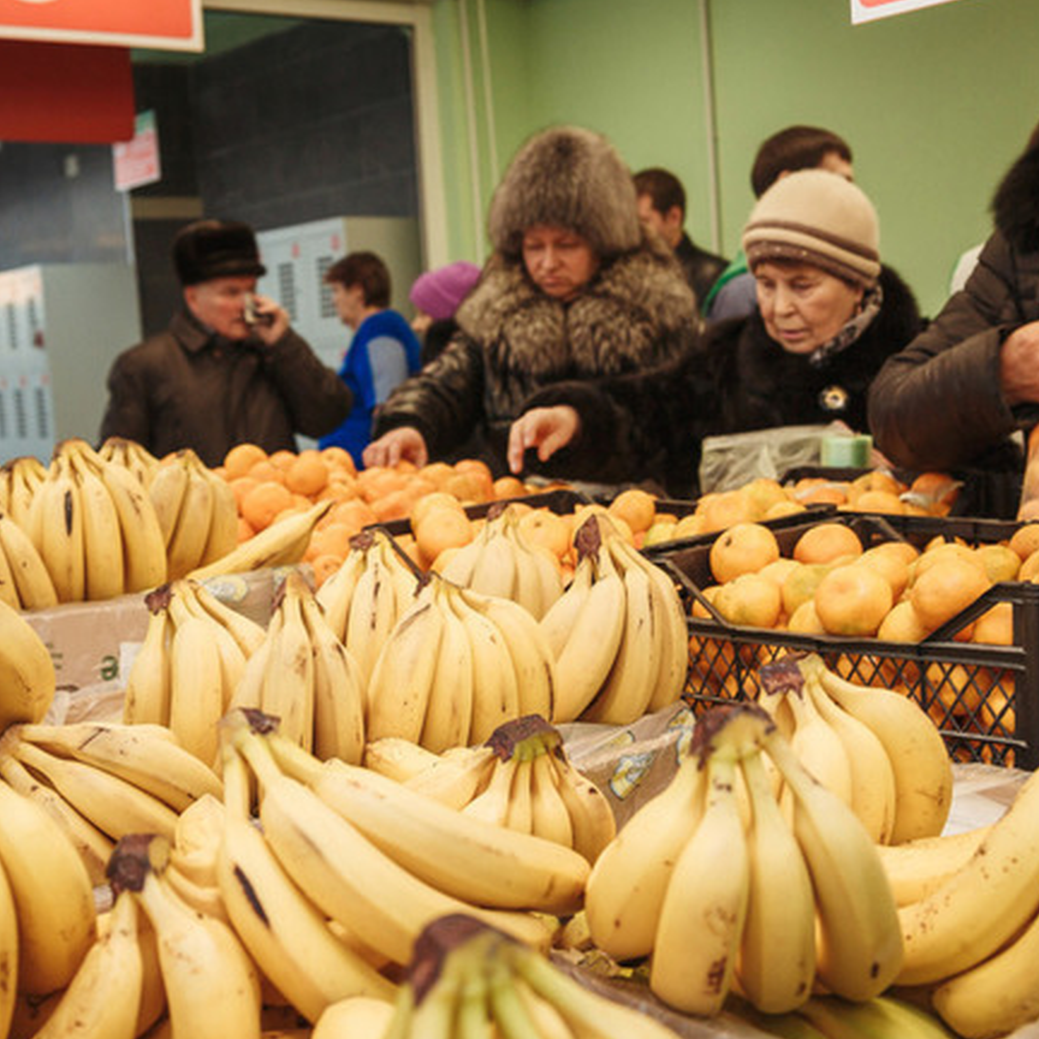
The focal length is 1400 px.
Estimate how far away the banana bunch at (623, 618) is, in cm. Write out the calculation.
Edge pixels: (605, 511), (605, 723)
Physical size ≈ 27.0 cm
Apparent size = 723 - 511 = 212 px
Distance from the camera = focal length * physical size / apparent size = 1400 * 27.0 / 212 = 178.3 cm
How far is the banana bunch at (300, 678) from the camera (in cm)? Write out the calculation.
Edge pixels: (298, 572), (300, 746)
Physical size ≈ 18.6 cm
Apparent size = sqrt((300 - 298)^2 + (746 - 572)^2) = 174 px
Distance from the camera = focal length * physical size / apparent size = 1400 * 18.6 / 174 = 149.7 cm
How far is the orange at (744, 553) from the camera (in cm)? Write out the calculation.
Edge pixels: (709, 562), (776, 538)
Physical size ≈ 11.1 cm
Apparent size = sqrt((776 - 709)^2 + (562 - 538)^2) = 71 px
Distance from the camera = focal length * physical size / apparent size = 1400 * 11.1 / 71 = 218.9 cm
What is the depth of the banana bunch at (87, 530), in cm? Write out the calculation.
Edge pixels: (83, 440), (83, 601)
Physical size ≈ 26.7 cm
Apparent size = 601 - 440 = 161 px
Distance from the camera = focal length * physical size / apparent size = 1400 * 26.7 / 161 = 232.2 cm
